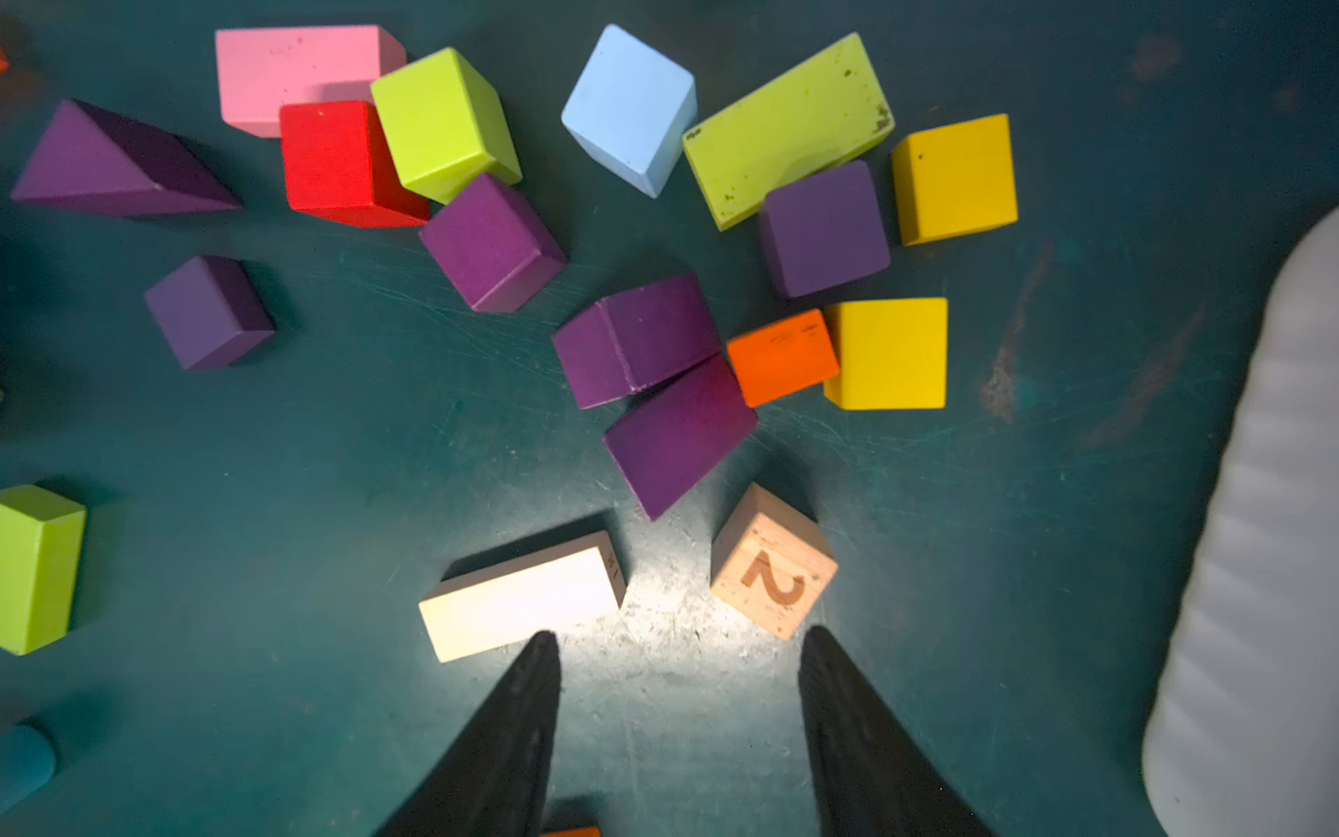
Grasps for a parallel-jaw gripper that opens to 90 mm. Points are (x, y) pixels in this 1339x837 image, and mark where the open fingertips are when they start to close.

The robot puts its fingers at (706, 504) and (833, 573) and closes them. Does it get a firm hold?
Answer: Yes

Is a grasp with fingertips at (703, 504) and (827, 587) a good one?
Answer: Yes

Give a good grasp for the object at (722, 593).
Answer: [[723, 607], [794, 474]]

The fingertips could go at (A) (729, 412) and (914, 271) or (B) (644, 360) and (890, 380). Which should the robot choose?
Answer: A

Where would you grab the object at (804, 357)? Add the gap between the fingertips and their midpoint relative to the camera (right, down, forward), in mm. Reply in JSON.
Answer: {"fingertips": [[702, 306], [951, 403]], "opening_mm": 90, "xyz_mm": [53, -13, 161]}

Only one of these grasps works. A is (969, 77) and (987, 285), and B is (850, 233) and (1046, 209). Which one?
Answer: A

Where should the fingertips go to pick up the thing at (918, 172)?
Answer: [[928, 107], [975, 262]]

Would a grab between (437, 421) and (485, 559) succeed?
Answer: No

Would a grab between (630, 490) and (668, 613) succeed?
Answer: No

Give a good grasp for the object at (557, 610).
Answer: [[507, 529], [548, 647]]

